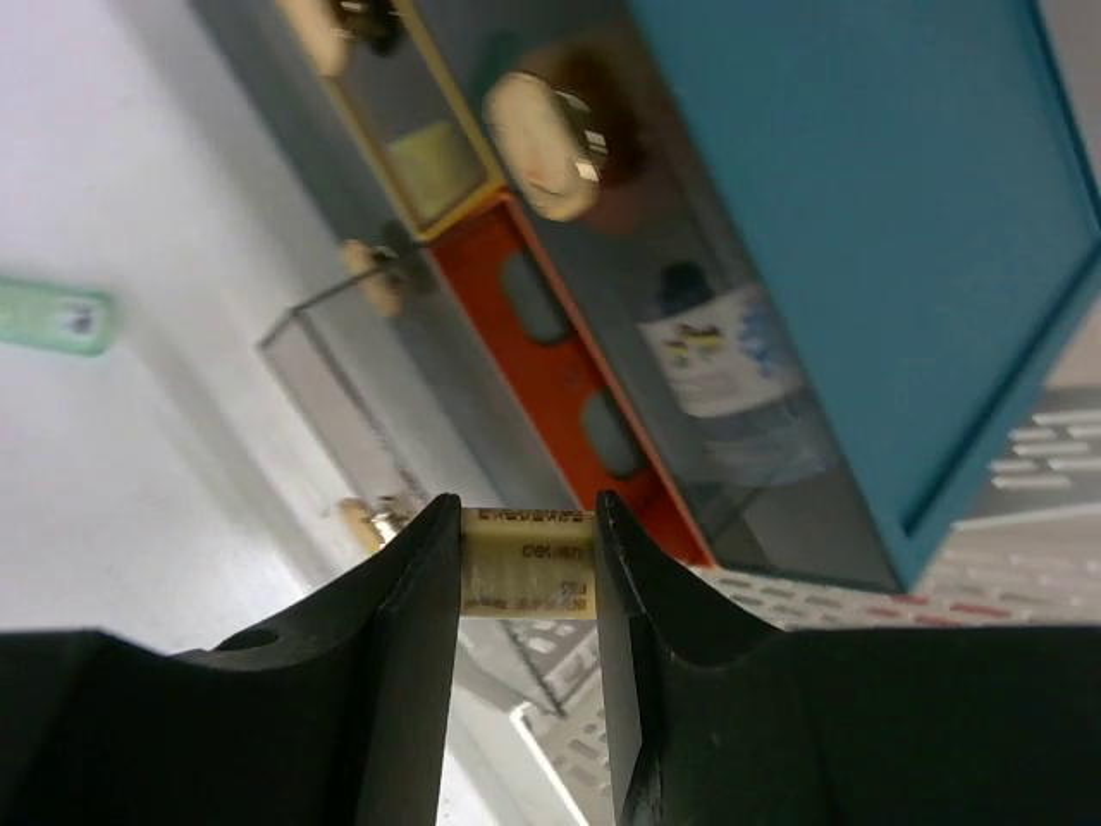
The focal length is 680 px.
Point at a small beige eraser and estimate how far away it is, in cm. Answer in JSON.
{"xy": [528, 560], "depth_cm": 12.5}
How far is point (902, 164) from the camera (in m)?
0.22
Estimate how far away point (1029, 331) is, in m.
0.26
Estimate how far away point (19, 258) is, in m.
0.28
